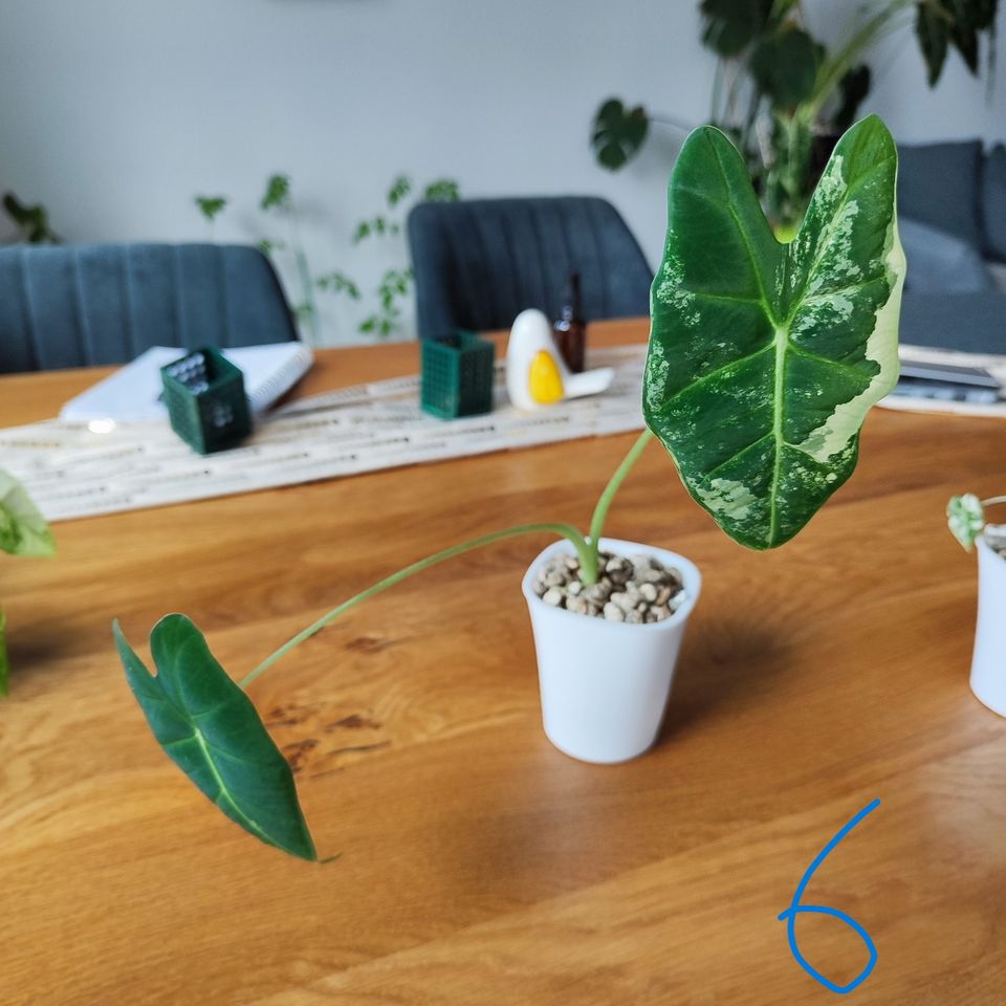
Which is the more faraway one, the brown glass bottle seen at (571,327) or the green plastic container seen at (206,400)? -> Of the brown glass bottle seen at (571,327) and the green plastic container seen at (206,400), the camera is farther from the brown glass bottle.
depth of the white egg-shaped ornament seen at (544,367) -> Looking through the camera, the white egg-shaped ornament seen at (544,367) is about 94.3 cm away.
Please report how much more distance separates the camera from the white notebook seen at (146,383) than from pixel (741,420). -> From the camera, the white notebook seen at (146,383) is more distant than pixel (741,420) by 43.0 cm.
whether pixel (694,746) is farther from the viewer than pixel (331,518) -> No
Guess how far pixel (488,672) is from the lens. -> The camera sees pixel (488,672) at a depth of 68.7 cm.
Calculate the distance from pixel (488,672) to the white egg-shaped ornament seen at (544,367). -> Taking depth into account, pixel (488,672) and the white egg-shaped ornament seen at (544,367) are 31.6 cm apart.
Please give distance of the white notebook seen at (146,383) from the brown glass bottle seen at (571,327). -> distance from the white notebook seen at (146,383) to the brown glass bottle seen at (571,327) is roughly 31.2 cm
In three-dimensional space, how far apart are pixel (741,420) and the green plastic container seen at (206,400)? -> The distance of pixel (741,420) from the green plastic container seen at (206,400) is about 43.7 cm.
